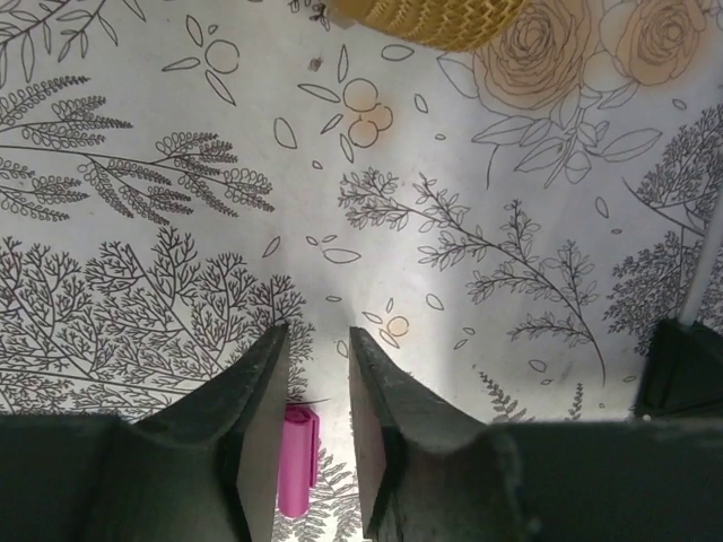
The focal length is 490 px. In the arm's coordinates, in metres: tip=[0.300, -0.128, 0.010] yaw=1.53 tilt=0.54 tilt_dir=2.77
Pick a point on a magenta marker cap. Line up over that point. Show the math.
Magenta marker cap: pixel (298, 437)
Where the gripper would land: (313, 331)
Gap right in the image: about -0.007 m
Gap up in the image: about -0.032 m
Image right, in the arm's axes = (cos(yaw), sin(yaw)) = (cos(1.53), sin(1.53)) = (0.041, 0.999)
Image up, in the arm's axes = (-sin(yaw), cos(yaw)) = (-0.999, 0.041)
Move = gap right * image right + gap up * image up = -0.007 * (0.041, 0.999) + (-0.032) * (-0.999, 0.041) = (0.032, -0.008) m
Goal = tip + move = (0.300, -0.128) + (0.032, -0.008) = (0.332, -0.136) m
Distance to move = sqrt(0.032^2 + (-0.008)^2) = 0.033 m
Lined up before moving (within 0.02 m)? 0.033 >= 0.02, so no
